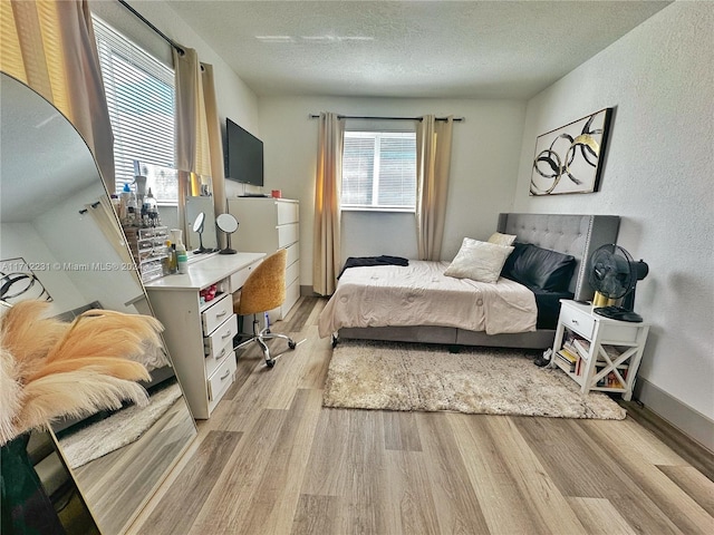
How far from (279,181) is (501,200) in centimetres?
292

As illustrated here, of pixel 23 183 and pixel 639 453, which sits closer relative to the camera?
pixel 23 183

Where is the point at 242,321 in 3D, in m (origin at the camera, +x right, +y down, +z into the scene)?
(-1.04, 0.49, 2.59)

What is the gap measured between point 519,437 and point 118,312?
6.69 feet

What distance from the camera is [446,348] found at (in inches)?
98.5

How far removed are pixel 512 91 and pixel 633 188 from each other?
1885 mm

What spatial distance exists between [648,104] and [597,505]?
95.7 inches

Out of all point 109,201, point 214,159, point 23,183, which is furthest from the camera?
point 214,159

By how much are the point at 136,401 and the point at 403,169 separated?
3.47m

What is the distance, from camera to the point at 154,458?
123 centimetres

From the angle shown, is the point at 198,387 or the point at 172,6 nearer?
the point at 198,387

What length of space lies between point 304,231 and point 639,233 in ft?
10.7

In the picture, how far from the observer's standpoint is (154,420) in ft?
4.17

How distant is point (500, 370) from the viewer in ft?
7.11

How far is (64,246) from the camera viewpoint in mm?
1071

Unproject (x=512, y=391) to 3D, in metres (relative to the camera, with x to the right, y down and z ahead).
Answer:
(1.04, 0.83, 1.91)

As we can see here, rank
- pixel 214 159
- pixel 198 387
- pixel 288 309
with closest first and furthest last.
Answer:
pixel 198 387 < pixel 214 159 < pixel 288 309

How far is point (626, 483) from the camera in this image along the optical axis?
129cm

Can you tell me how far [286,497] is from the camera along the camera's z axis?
119cm

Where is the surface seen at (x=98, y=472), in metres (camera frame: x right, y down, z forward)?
(-0.93, 0.74, 1.03)

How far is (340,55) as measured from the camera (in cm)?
252

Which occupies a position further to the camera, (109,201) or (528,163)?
(528,163)

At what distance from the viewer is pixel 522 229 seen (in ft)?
10.4
